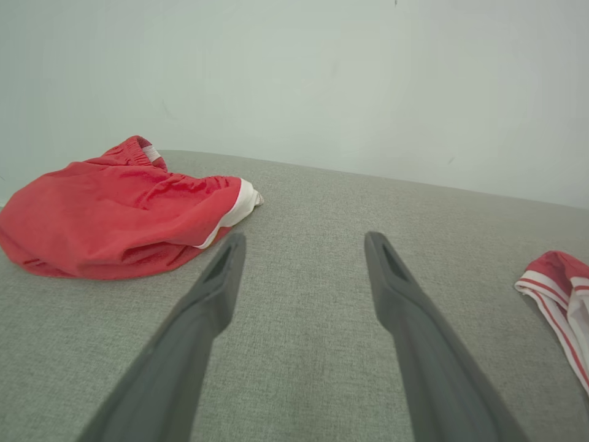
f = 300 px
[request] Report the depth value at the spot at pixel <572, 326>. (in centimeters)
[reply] 21.4 cm, roughly.
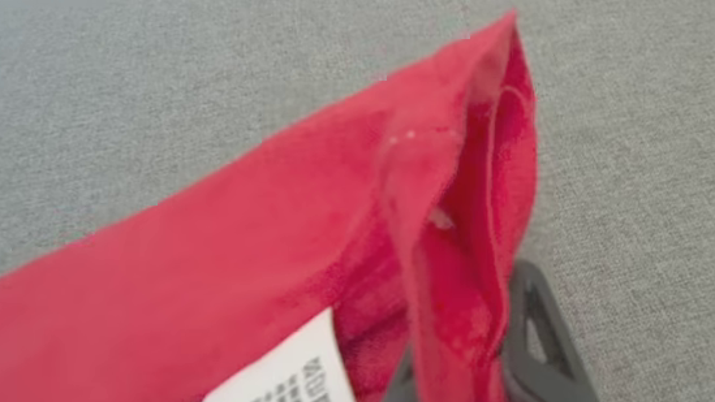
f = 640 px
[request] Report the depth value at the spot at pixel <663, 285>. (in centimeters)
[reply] 17.5 cm, roughly.
